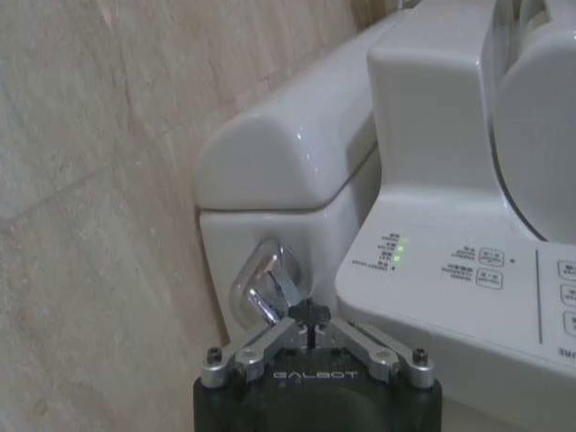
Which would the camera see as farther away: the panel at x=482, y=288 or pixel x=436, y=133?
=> pixel x=436, y=133
